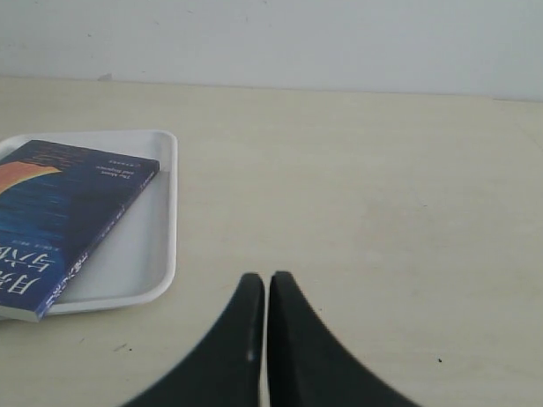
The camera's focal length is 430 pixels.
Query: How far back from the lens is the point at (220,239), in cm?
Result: I'd say 38.6 cm.
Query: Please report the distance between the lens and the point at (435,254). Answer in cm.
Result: It's roughly 38.5 cm from the lens.
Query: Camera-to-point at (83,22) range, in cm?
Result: That's 60.1 cm.
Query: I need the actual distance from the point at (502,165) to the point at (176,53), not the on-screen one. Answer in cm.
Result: Close to 45.8 cm.
